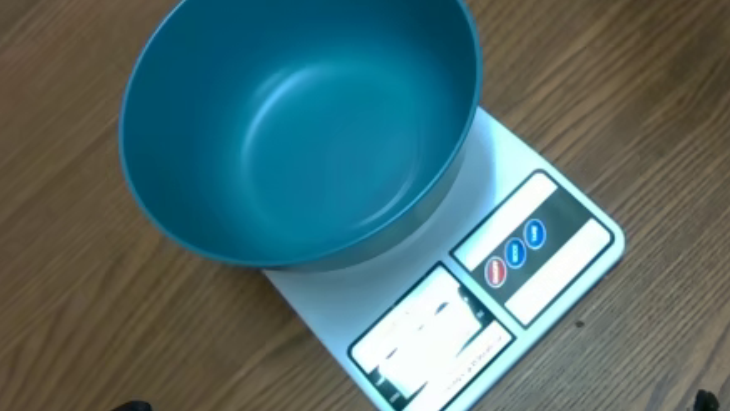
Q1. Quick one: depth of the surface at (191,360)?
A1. About 32.2 cm

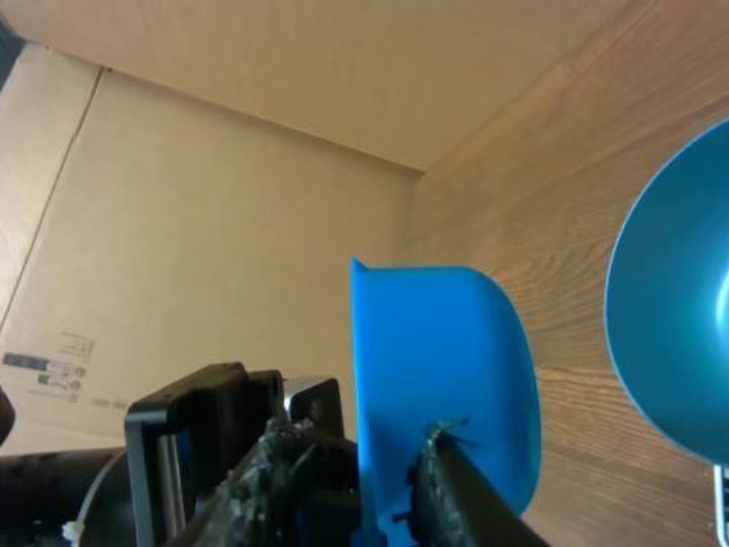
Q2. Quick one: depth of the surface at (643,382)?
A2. About 26.8 cm

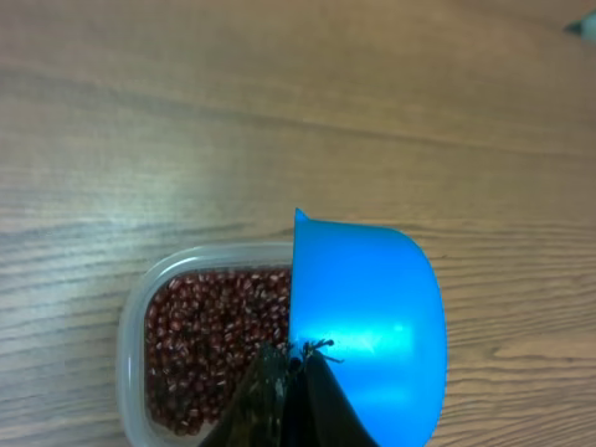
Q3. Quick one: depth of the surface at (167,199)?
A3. About 28.4 cm

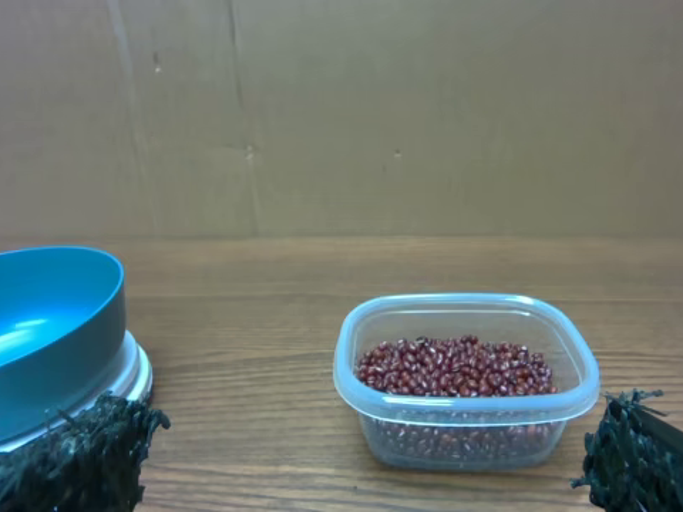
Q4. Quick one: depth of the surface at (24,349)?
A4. About 37.2 cm

